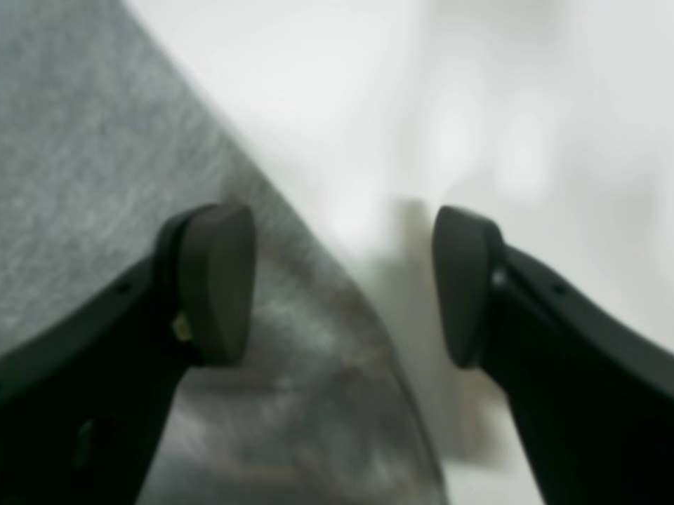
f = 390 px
- Tell me if the surface at [290, 399] is nearer to the camera than 8 cm.
A) Yes
B) No
- B
- the surface at [649, 55] further than 6 cm from cam
A) No
B) Yes
- B
- Say whether the surface at [372, 351] is located less than 20 cm from the camera that shot this.
A) No
B) Yes
- B
- From this vantage point, how far off is the surface at [262, 172]?
A) 12.8 cm
B) 6.3 cm
- A
- Depth to the surface at [365, 320], please.
A) 23.2 cm
B) 12.2 cm
- B
- how far the surface at [649, 55] from the surface at [309, 289]
A) 12.1 cm
B) 6.0 cm
- A
